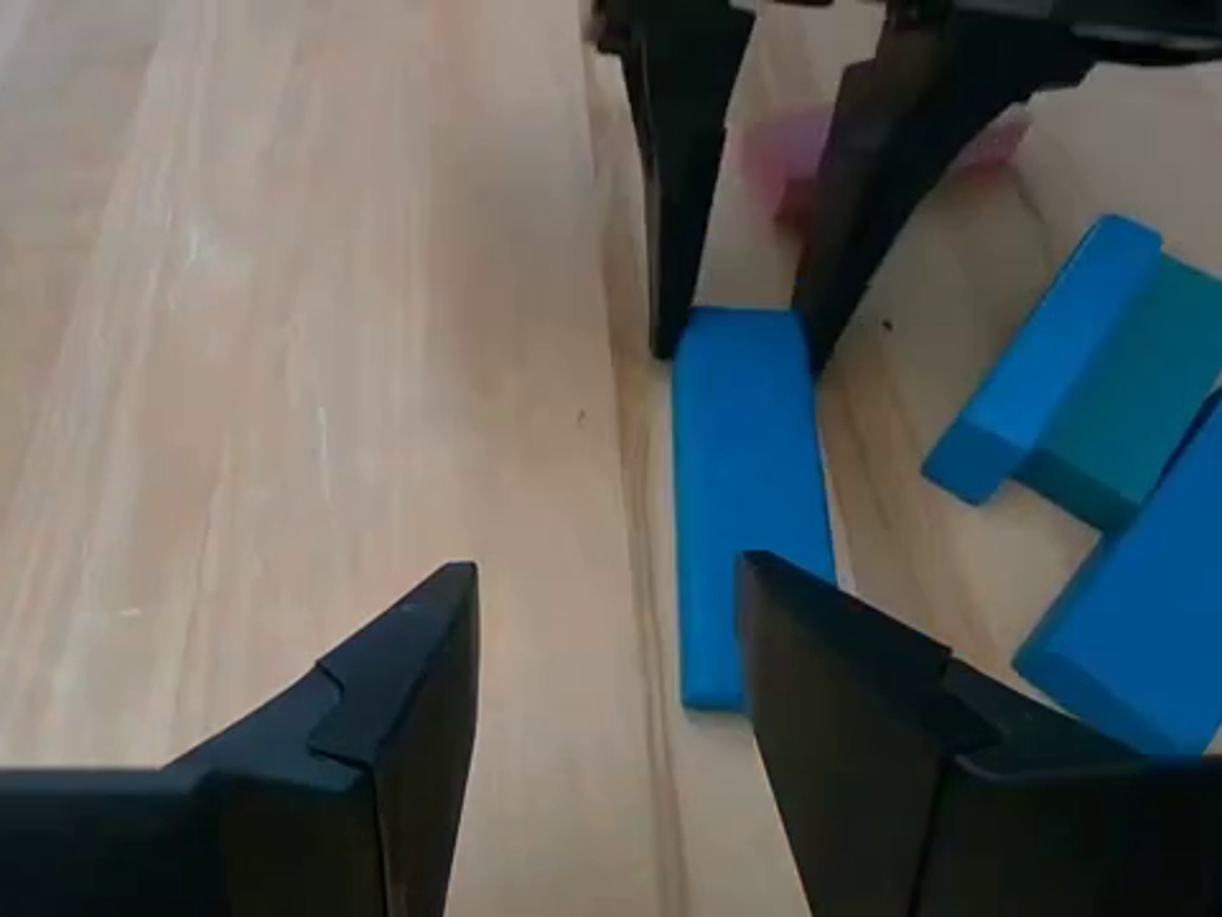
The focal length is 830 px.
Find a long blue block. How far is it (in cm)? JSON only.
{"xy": [1009, 411], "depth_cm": 16.9}
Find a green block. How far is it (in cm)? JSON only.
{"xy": [1101, 457], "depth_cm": 17.1}
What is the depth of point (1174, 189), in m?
0.230
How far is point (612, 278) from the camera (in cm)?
21.6
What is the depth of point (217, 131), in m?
0.248
